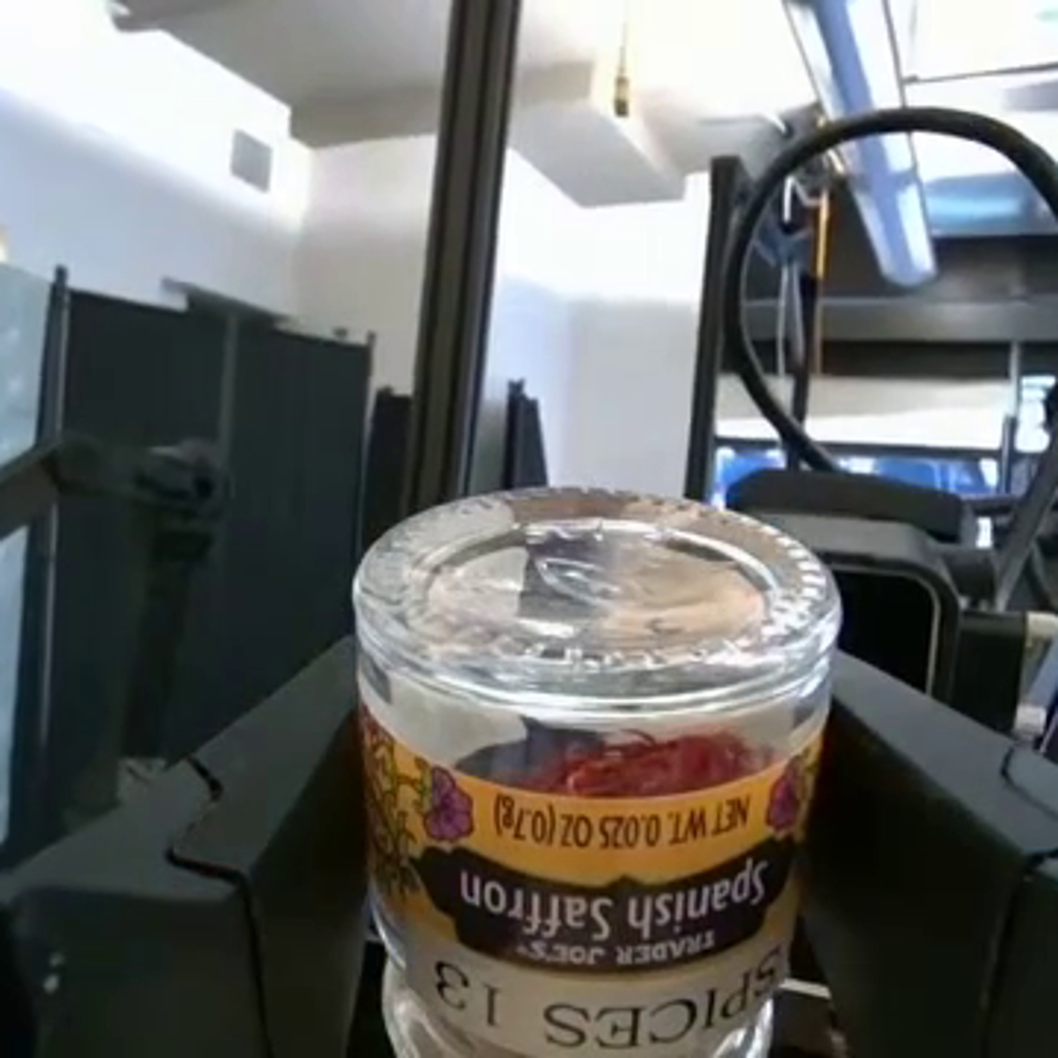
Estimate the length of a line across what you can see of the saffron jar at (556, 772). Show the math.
Physical size ≈ 3.6 cm
Edges: (365, 772), (812, 772)
Apparent size = 812 − 365 = 447 px
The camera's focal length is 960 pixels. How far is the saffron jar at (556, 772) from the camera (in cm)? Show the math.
Depth = focal length × physical size ÷ apparent size = 960 × 3.6 ÷ 447 = 7.7 cm
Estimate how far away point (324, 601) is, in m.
3.430
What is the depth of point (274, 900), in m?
0.067
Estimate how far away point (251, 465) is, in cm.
323.3
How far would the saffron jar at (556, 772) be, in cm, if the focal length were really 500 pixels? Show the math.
Depth = focal length × physical size ÷ apparent size = 500 × 3.6 ÷ 447 = 4.0 cm
